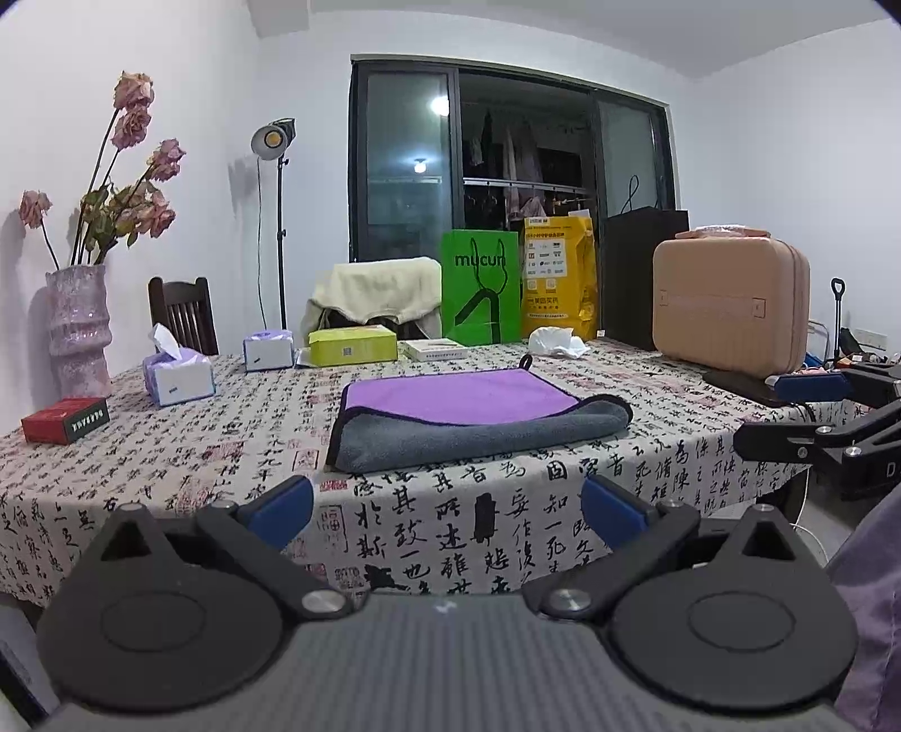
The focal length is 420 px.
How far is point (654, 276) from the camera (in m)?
0.763
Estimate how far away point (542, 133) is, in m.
3.389
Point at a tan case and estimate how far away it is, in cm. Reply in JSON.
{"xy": [732, 307], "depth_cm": 58.4}
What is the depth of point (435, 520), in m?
0.321
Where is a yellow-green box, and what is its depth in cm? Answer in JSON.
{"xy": [352, 345], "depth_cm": 80.0}
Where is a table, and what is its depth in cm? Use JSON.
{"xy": [169, 451], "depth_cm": 37.1}
